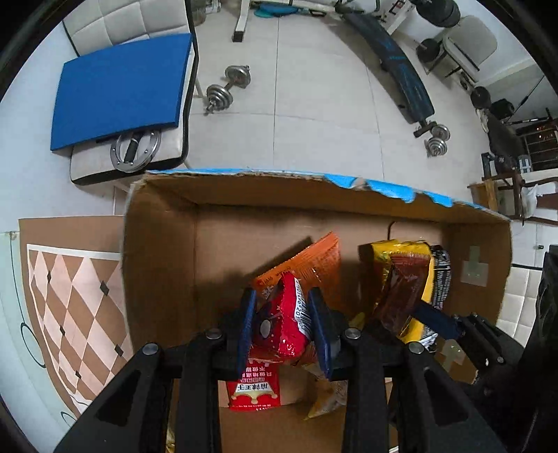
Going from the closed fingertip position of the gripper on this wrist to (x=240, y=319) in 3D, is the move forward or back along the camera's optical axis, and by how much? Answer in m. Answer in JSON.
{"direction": "back", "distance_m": 0.043}

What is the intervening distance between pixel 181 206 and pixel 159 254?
0.038 metres

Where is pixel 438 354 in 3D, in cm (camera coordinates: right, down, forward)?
(21.3, 15.9, 20.0)

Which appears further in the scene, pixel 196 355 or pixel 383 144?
pixel 383 144

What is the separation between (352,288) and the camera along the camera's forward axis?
0.194 metres

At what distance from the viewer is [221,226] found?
0.170m

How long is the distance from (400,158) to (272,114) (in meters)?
0.755

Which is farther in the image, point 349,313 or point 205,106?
point 205,106

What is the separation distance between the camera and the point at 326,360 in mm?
68

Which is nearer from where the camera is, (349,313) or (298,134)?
(349,313)

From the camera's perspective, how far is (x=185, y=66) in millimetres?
356

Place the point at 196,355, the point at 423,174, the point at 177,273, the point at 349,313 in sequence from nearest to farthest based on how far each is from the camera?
the point at 196,355, the point at 177,273, the point at 349,313, the point at 423,174

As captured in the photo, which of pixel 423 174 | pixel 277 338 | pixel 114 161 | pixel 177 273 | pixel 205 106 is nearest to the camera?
pixel 277 338

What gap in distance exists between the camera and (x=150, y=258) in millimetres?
94

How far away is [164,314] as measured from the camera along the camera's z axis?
11.0cm

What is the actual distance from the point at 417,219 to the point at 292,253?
5.51 inches

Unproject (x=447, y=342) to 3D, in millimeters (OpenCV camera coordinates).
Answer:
(215, 135, 189)

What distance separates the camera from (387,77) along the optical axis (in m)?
1.050

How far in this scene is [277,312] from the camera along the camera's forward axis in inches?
3.74

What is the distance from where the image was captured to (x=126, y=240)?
7.2cm

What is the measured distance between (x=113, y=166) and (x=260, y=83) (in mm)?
872

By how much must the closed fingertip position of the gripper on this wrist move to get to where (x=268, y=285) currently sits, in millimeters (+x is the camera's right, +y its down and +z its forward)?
(-9, -1, 21)

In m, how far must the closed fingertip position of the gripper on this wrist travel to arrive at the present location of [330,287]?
0.051

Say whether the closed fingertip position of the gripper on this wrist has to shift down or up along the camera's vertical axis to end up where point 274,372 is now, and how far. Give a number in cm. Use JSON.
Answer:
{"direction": "down", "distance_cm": 9.1}

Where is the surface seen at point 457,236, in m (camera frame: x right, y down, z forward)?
(0.216, -0.001, 0.197)

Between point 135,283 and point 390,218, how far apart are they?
0.706 feet

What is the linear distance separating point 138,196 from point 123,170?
1.492 feet
